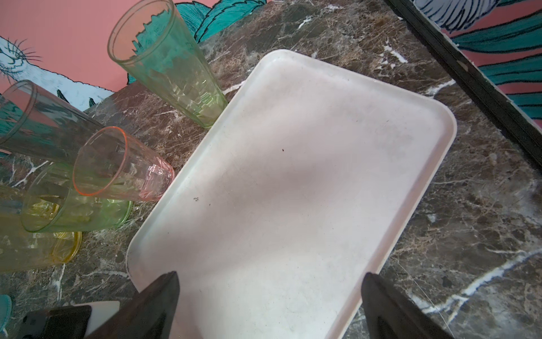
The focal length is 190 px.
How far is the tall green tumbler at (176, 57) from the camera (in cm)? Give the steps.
Actual size ~ 7.3 cm
Endpoints: (151, 90), (193, 37)
Size in pixels = sqrt((193 - 151)**2 + (90 - 37)**2) = 68 px
Depth = focal length * actual size / size in pixels = 190 * 7.3 / 68 = 20.4 cm
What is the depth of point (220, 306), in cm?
22.6
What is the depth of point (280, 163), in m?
0.259
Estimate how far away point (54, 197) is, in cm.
26.4
